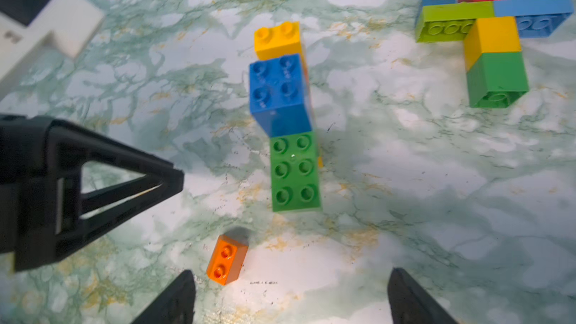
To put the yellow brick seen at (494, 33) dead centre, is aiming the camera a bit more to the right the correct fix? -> Yes.
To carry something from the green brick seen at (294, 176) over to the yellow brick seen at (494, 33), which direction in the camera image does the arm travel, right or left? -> Right.
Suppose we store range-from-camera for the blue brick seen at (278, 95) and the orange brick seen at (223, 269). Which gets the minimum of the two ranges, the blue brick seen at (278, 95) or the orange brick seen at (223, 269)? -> The blue brick.
